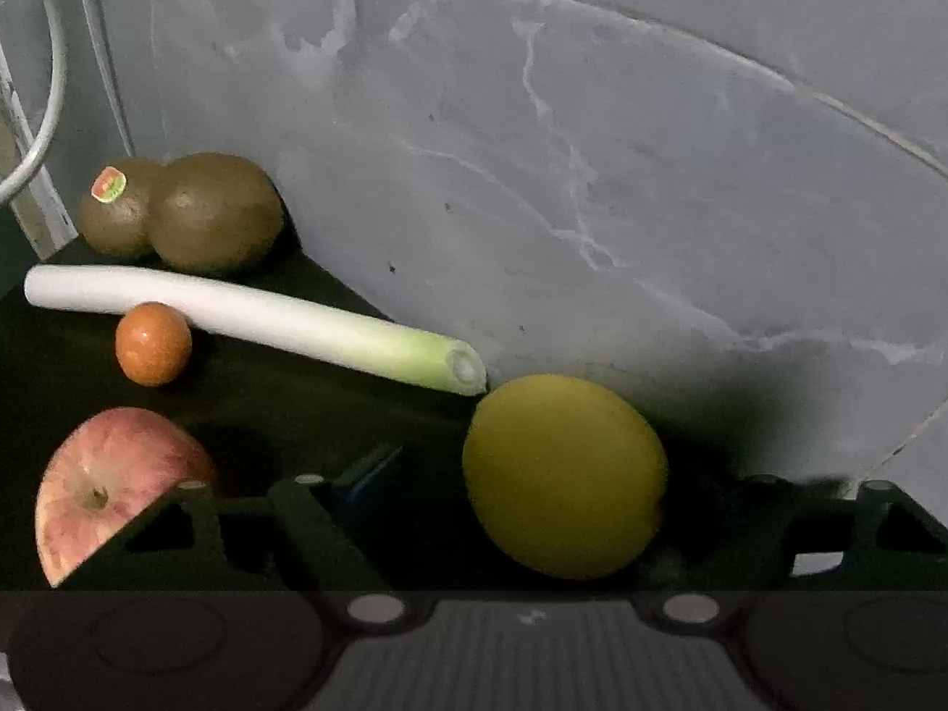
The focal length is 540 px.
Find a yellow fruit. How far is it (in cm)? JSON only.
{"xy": [563, 462], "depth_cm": 12.9}
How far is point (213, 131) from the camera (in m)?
0.24
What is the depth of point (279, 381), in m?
0.19
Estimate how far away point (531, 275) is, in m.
0.15
